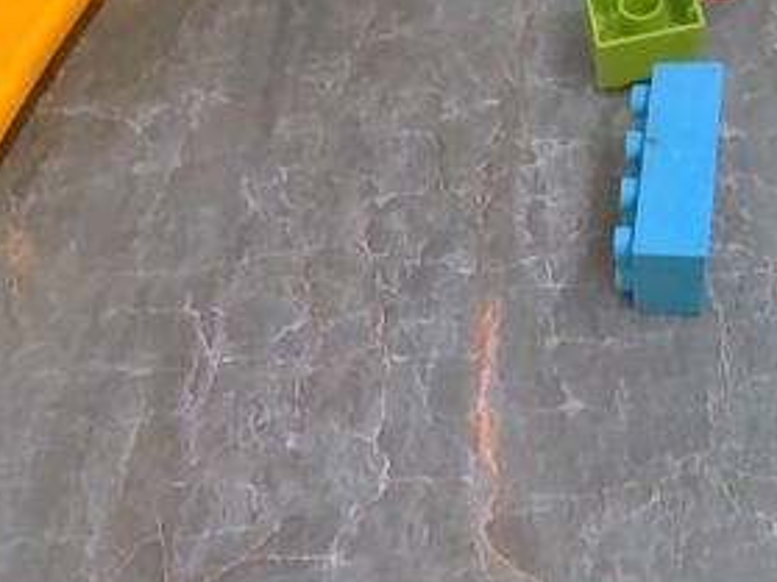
1. As a diptych made by cutting this image in two, which panel omits the blue lego at (669, 185), right or left?
A. right
B. left
B
2. Which side of the frame, right or left, holds the blue lego at (669, 185)?
A. left
B. right
B
